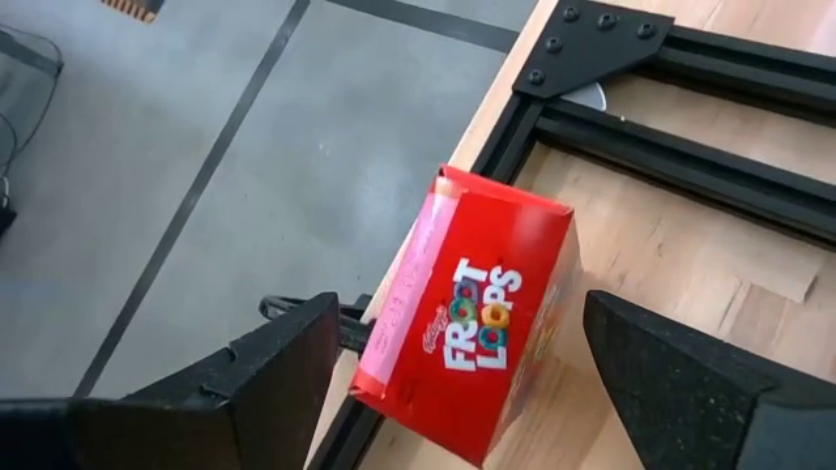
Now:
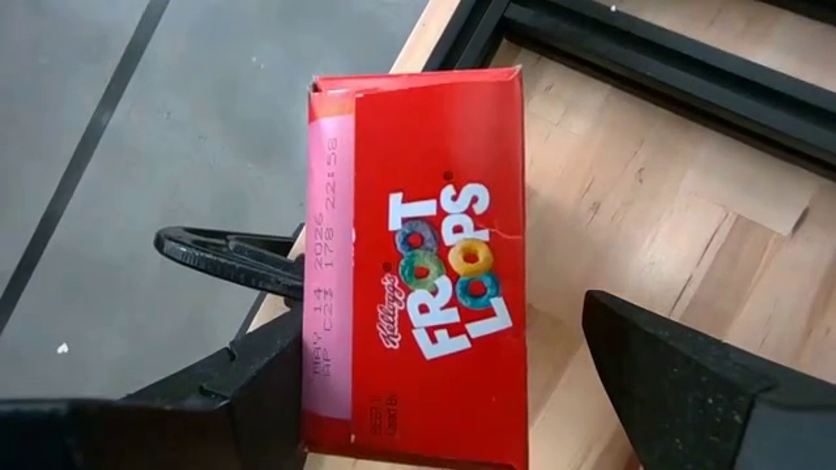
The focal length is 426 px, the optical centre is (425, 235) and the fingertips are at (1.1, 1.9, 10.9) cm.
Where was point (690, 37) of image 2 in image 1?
[694, 140]
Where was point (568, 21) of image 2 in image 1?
[588, 130]
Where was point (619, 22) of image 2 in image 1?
[631, 130]
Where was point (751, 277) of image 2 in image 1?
[771, 340]
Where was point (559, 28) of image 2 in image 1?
[581, 135]
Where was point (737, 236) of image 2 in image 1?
[753, 304]
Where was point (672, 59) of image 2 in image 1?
[681, 159]
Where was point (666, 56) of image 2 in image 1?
[672, 155]
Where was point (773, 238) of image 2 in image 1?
[787, 306]
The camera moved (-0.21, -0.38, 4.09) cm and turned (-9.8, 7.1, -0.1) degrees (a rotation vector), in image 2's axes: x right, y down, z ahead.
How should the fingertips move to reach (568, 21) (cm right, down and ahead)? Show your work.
Same point in image 1: (588, 130)
Lens distortion: small
Corrected for the turn = (588, 130) rotated by (9.8, -7.1, 0.1) degrees = (538, 55)
Shift in y = 55 - 21 = 34 px
Pixels from centre = 55 - 235 = -180 px
Depth = (focal length * move down - pixels from centre * move ahead) / shift = (426 * (-0.38) - (-180) * 4.09) / 34 = (-161.88 - (-736.2)) / 34 = 574.32 / 34 = 16.9 cm
Right of the camera = (x - centre x) * depth / focal length = (568 - 425) * 16.9 / 426 = 5.7 cm
Down from the camera = (y - centre y) * depth / focal length = (21 - 235) * 16.9 / 426 = -8.5 cm
From the fingertips = (right, down, depth) - fingertips = (5.7, -8.5, 16.9) - (1.1, 1.9, 10.9) = (4.6, -10.4, 6.0) cm
Between the fingers? no
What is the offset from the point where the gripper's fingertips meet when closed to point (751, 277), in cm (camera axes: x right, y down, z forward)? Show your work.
Same point in image 1: (771, 340)
Lens distortion: small
Corrected for the turn = (771, 340) rotated by (9.8, -7.1, 0.1) degrees = (684, 260)
Shift in x = 684 - 751 = -67 px
Pixels from centre = 684 - 425 = 259 px
Depth = (focal length * move right - pixels from centre * move ahead) / shift = (426 * (-0.21) - 259 * 4.09) / (-67) = (-89.46 - 1059.31) / (-67) = -1148.77 / (-67) = 17.1 cm
Right of the camera = (x - centre x) * depth / focal length = (751 - 425) * 17.1 / 426 = 13.1 cm
Down from the camera = (y - centre y) * depth / focal length = (277 - 235) * 17.1 / 426 = 1.7 cm
From the fingertips = (right, down, depth) - fingertips = (13.1, 1.7, 17.1) - (1.1, 1.9, 10.9) = (12.0, -0.2, 6.2) cm
Between the fingers? no
